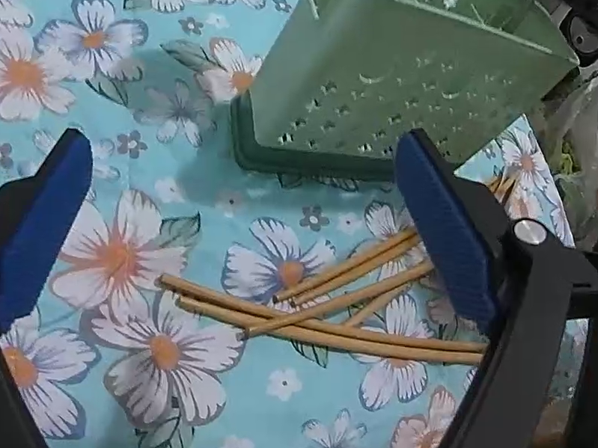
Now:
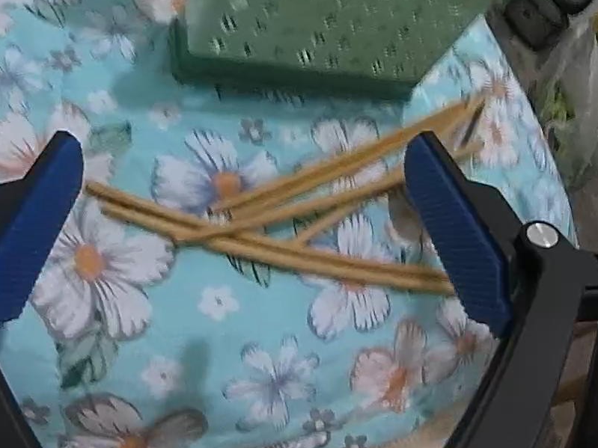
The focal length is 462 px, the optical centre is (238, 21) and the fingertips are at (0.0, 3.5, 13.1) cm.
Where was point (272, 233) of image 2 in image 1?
[330, 318]
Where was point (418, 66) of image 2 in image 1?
[464, 151]
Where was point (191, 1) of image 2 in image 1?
[260, 88]
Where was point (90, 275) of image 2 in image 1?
[166, 365]
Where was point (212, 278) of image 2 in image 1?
[279, 362]
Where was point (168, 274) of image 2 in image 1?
[239, 360]
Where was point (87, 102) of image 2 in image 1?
[156, 190]
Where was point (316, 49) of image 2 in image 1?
[376, 141]
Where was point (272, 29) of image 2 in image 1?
[340, 126]
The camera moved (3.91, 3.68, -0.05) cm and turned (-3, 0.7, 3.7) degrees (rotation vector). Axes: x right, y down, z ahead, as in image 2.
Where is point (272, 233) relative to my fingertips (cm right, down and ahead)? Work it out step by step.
Same point in image 1: (330, 318)
Lens distortion: too large to triangulate
Depth ≈ 21.5 cm
Right of the camera ≈ 1.7 cm
Down from the camera ≈ 10.7 cm
From the fingertips = (right, down, depth) - fingertips = (1.7, 10.7, 21.5) - (0.0, 3.5, 13.1) = (1.7, 7.2, 8.4) cm
Between the fingers? no
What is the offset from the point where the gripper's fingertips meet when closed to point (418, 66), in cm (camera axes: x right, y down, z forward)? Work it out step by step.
Same point in image 1: (464, 151)
Lens distortion: too large to triangulate
Depth ≈ 30.1 cm
Right of the camera ≈ 12.5 cm
Down from the camera ≈ 3.1 cm
From the fingertips = (right, down, depth) - fingertips = (12.5, 3.1, 30.1) - (0.0, 3.5, 13.1) = (12.5, -0.4, 17.0) cm
Between the fingers? no
